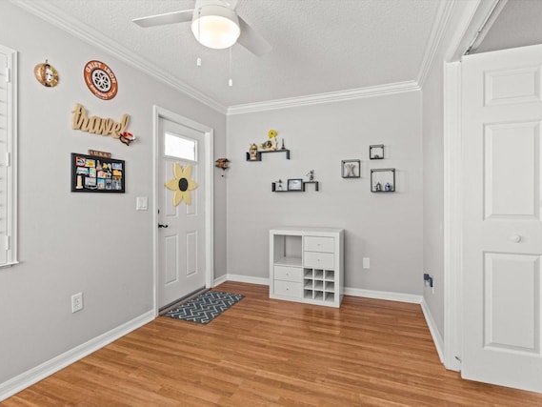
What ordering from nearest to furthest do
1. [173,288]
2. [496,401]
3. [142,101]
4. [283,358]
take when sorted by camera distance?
[496,401] → [283,358] → [142,101] → [173,288]

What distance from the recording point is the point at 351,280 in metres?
3.59

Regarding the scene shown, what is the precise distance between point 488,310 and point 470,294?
134 mm

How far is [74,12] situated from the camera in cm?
206

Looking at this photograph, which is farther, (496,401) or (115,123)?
(115,123)

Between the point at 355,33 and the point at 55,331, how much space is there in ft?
10.5

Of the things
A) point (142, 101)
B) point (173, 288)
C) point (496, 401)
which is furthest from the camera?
point (173, 288)

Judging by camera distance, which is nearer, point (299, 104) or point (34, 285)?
point (34, 285)

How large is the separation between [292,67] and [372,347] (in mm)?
2661

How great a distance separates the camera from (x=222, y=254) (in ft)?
13.7

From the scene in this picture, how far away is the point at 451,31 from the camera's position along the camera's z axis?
199 centimetres

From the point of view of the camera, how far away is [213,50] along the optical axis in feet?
8.41

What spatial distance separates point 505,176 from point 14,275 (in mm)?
3160

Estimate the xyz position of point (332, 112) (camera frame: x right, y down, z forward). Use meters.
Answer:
(0.79, -1.15, 3.67)

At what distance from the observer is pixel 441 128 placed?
7.32ft

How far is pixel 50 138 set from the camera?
204 centimetres

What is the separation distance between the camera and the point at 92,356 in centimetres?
224

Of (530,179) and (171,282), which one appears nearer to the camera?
(530,179)

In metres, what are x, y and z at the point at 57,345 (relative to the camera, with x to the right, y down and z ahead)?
(-1.54, 1.02, 2.08)

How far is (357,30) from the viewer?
2.26 m

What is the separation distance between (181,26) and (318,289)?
2.86m

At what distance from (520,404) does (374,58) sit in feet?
9.16

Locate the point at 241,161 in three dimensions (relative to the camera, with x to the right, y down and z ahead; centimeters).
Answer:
(-43, -61, 418)
